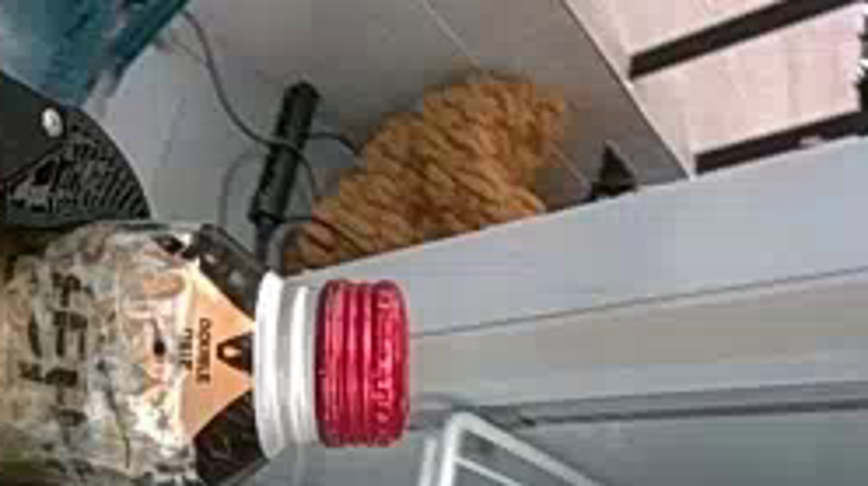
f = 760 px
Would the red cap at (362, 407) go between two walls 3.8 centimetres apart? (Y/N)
Y.
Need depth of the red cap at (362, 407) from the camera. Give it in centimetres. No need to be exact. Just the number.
13
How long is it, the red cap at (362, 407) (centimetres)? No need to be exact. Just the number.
3
